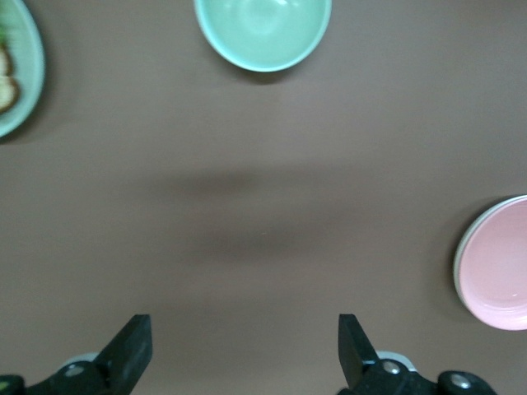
the plate at pixel (260, 34) along-axis offset from fingertips	22 centimeters
